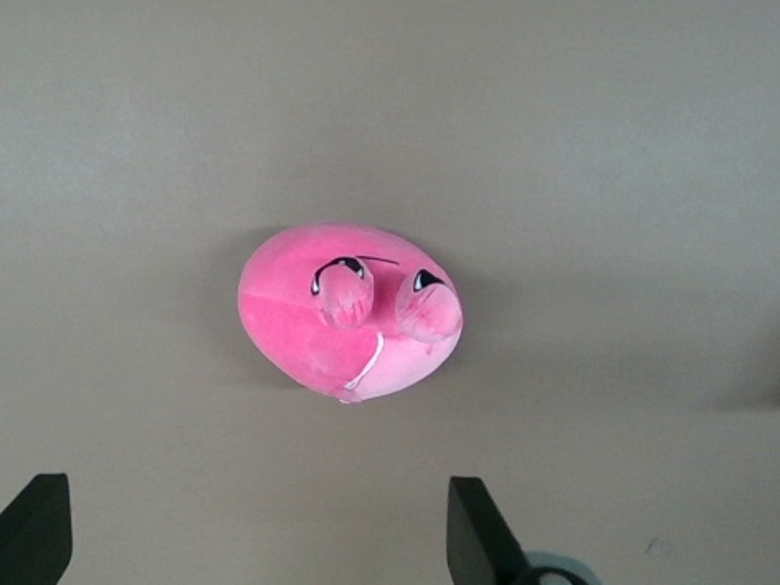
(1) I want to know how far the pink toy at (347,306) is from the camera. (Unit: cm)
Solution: 43.4 cm
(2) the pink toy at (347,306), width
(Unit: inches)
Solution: 6.9 in
